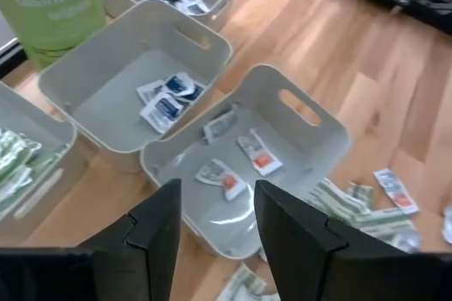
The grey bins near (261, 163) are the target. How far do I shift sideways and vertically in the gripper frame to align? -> 3.0 inches right, 3.3 inches down
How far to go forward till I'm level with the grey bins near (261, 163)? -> ~9.0 inches
